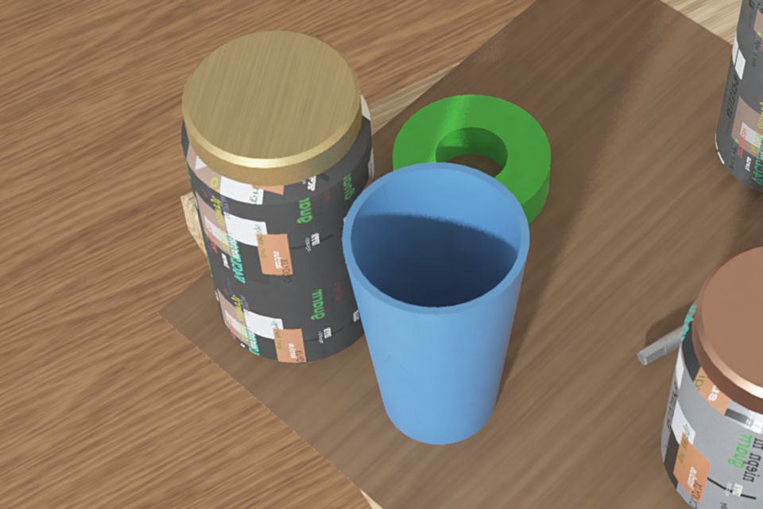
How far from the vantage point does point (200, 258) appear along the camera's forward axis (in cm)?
174.4

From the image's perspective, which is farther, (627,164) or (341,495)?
(341,495)

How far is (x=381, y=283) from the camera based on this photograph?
0.635 metres

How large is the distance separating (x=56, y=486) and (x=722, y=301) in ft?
3.704

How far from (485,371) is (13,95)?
53.93 inches

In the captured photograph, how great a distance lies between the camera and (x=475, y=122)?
734 millimetres

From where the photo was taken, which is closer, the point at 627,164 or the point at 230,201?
the point at 230,201

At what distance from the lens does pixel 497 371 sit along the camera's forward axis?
632 mm

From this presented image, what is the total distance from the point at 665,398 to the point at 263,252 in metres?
0.180

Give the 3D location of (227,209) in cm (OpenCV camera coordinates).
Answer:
(-5.6, -1.6, 60.2)

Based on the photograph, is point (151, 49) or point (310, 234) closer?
point (310, 234)

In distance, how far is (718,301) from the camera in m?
0.576

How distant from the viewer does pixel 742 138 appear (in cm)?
70.6

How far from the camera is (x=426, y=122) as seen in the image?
736mm

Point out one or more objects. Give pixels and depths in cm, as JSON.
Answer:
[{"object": "jar", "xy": [279, 188], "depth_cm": 59.1}]

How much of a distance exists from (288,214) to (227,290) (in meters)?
0.072

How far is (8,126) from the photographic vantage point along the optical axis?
1861mm

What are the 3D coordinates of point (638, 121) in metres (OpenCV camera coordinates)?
(0.118, -0.061, 0.755)
